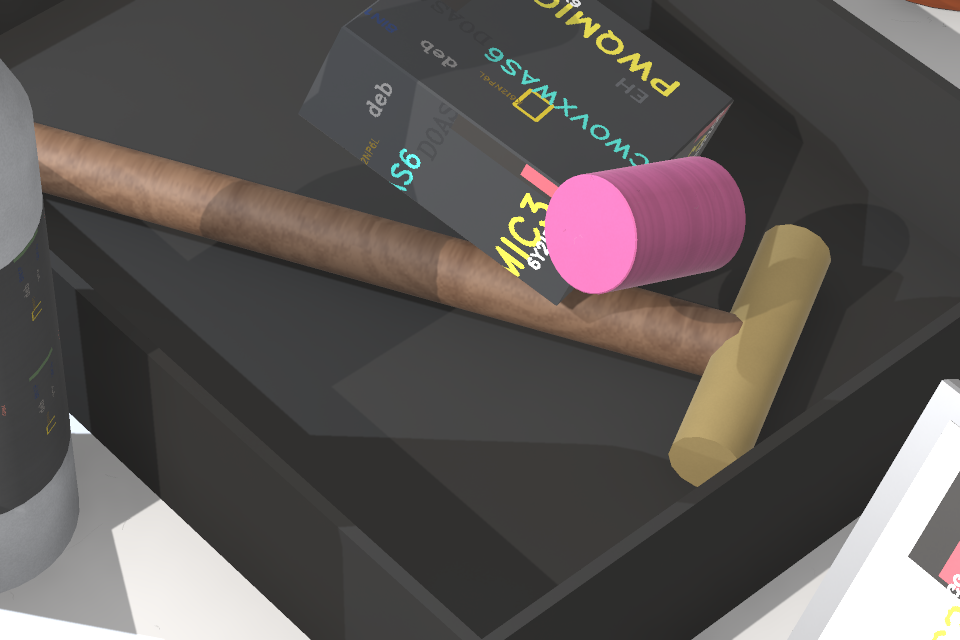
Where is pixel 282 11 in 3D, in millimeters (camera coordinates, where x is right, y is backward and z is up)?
(-79, -1323, 124)

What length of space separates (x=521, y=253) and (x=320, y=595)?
158mm

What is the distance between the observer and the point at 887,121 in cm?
122.6

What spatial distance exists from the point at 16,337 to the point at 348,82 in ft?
0.612

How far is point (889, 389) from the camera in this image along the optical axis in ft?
3.638

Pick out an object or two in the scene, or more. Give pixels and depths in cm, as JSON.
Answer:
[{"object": "box", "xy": [505, 111], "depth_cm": 116.9}, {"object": "cylinder", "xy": [644, 224], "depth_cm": 110.1}]

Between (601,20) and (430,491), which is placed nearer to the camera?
(430,491)

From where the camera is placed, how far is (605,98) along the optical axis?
1.199m

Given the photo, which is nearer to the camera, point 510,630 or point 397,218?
point 510,630

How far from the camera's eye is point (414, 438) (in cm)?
117.0

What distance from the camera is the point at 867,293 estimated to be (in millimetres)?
1220

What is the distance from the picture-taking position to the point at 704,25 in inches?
50.66

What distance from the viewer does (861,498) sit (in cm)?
114.4

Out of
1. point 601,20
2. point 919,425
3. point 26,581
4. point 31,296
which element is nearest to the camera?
point 919,425

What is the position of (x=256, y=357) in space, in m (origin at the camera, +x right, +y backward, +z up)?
(-0.081, -1.195, -0.014)

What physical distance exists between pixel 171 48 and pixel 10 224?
0.305 m

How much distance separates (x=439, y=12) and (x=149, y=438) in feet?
0.627

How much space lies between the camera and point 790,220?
1.246 meters
